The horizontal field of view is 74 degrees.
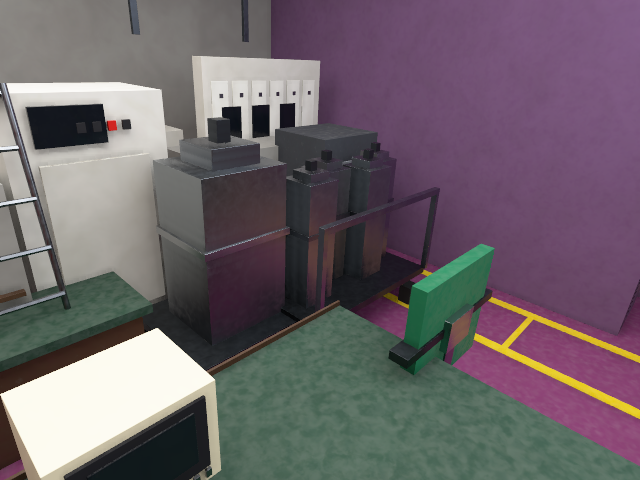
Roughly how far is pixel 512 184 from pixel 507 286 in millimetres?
1027

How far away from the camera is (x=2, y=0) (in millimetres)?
3573

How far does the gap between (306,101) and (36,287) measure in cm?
320.5

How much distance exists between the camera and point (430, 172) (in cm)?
450.5

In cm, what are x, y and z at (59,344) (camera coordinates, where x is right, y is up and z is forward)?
(-137.5, -55.2, 224.1)

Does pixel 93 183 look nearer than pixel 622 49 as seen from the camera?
Yes

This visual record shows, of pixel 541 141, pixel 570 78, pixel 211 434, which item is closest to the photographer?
pixel 211 434

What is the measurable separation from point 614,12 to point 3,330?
4504 mm

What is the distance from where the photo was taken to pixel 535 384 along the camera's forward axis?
10.072ft

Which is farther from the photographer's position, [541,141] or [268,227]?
[541,141]

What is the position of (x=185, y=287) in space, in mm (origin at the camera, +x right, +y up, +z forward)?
(-902, -319, 2847)

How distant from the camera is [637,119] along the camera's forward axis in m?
3.192

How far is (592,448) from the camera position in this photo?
166.1 cm

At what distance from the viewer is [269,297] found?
10.046 feet

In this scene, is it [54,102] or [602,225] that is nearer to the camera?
[54,102]

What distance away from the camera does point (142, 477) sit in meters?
1.104

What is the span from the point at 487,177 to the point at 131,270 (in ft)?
10.668

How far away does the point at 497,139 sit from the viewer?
3.938 meters

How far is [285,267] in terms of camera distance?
3.233m

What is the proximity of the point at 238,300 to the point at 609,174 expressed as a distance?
306.7 centimetres

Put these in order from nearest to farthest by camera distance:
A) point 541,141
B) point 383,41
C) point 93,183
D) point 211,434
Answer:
point 211,434 < point 93,183 < point 541,141 < point 383,41

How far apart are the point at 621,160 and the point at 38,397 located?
394.7 centimetres

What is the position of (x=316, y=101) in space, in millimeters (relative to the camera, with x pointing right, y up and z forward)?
(-40, 1579, 4841)
